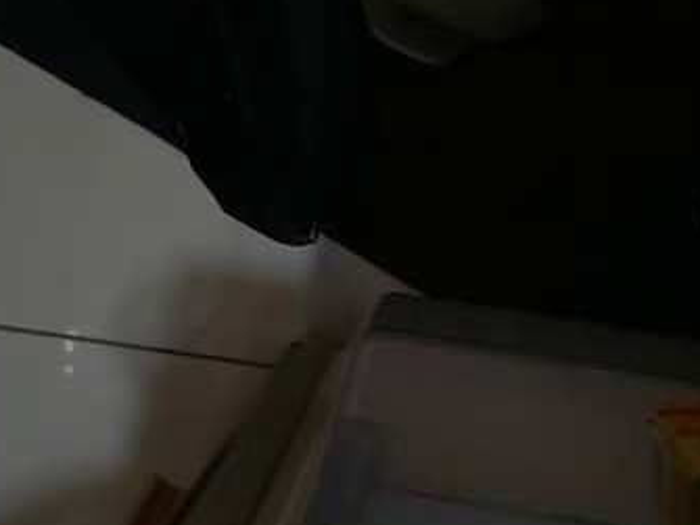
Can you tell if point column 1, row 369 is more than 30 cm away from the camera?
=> Yes
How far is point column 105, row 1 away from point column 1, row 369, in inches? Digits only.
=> 26.5
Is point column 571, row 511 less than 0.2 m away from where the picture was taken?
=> No
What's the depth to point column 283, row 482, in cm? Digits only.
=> 30.7
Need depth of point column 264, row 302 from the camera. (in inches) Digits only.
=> 26.2
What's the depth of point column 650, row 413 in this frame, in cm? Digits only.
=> 30.6
